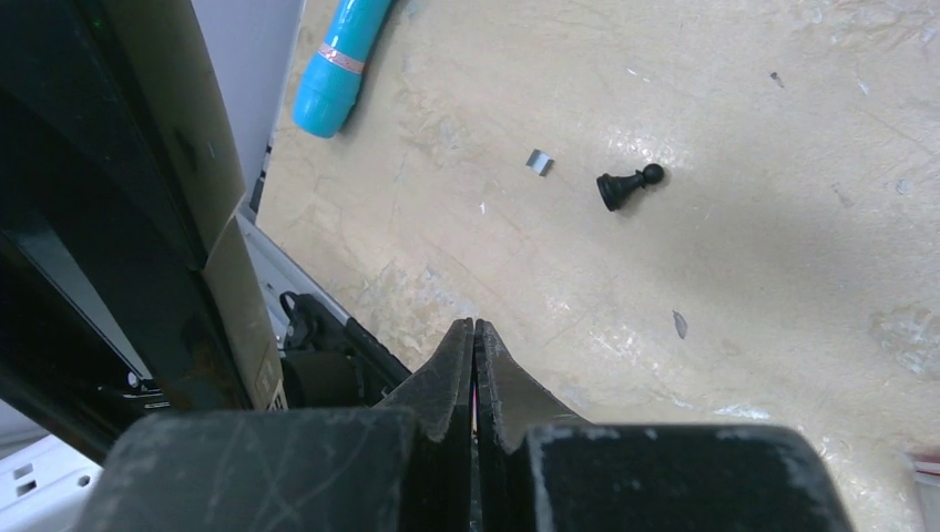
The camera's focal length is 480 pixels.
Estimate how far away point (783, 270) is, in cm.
22.0
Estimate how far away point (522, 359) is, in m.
0.314
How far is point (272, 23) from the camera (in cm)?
50.0
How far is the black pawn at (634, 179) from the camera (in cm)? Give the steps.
Actual size ≈ 3.3 cm
Opposite edges: (602, 196), (660, 167)
Size in the image = √((660 − 602)² + (196 − 167)²) = 65 px
Depth = focal length × actual size / size in the image = 480 × 3.3 / 65 = 24.4 cm
